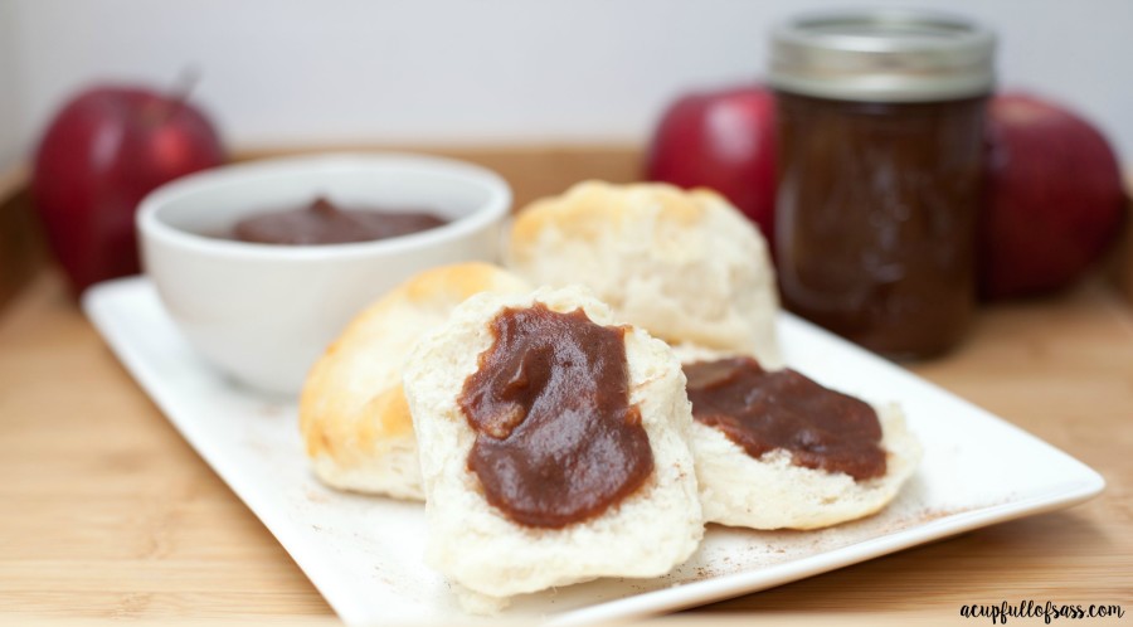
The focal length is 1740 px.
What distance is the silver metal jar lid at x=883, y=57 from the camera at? About 51.8 cm.
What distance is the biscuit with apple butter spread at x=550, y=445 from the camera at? About 41.0 cm.
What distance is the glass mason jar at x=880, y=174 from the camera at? About 53.0 cm.
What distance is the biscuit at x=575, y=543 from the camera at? About 39.9 cm.
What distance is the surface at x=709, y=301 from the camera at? About 50.5 cm.
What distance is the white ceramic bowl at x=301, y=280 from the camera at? About 50.5 cm.
